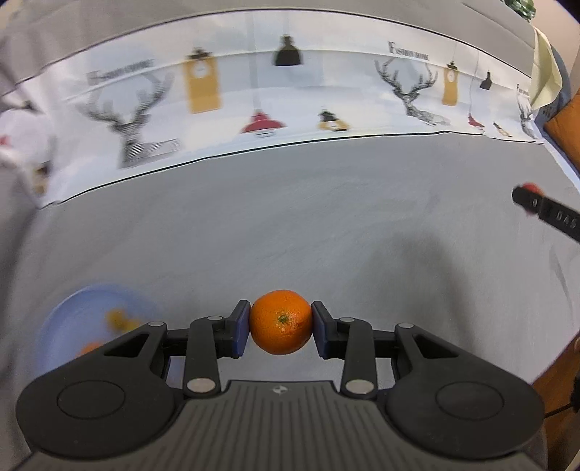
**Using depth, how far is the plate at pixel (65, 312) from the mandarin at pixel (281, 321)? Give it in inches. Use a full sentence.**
A string stretched from the plate at pixel (65, 312) to the mandarin at pixel (281, 321) would measure 11.5 in.

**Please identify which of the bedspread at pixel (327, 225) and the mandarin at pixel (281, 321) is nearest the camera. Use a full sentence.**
Of the bedspread at pixel (327, 225) and the mandarin at pixel (281, 321), the camera is closer to the mandarin.

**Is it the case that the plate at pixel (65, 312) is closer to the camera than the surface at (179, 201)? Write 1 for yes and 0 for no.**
1

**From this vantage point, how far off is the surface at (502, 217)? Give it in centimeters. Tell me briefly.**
The surface at (502, 217) is at a depth of 38.1 cm.

